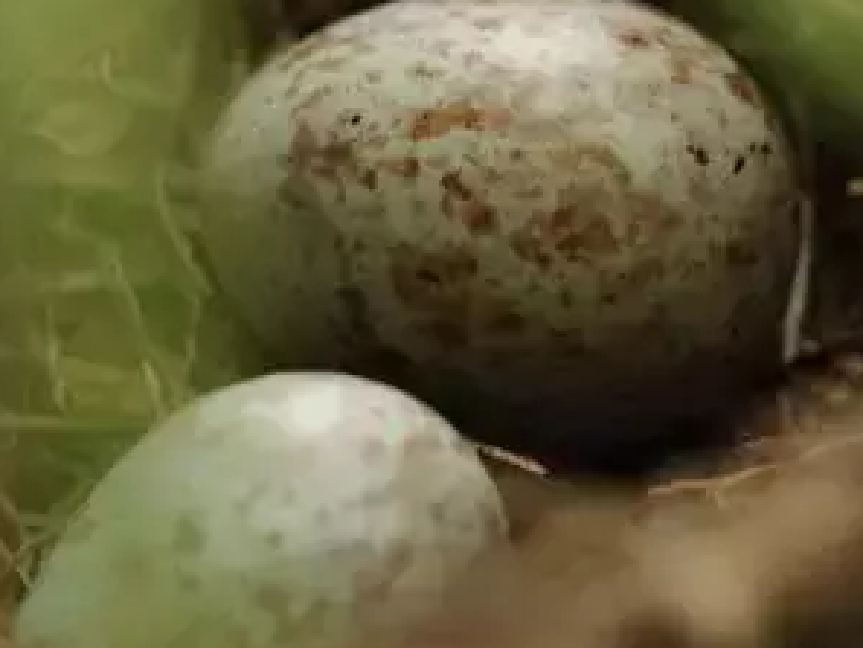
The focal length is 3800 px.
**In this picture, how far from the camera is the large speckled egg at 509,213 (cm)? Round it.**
~14 cm.

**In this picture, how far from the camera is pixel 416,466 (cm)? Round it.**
~13 cm.

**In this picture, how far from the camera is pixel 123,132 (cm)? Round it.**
~15 cm.

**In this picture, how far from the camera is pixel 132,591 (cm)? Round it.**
~12 cm.

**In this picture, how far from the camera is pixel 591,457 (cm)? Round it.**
~14 cm.

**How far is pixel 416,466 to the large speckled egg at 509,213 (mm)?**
~13 mm.

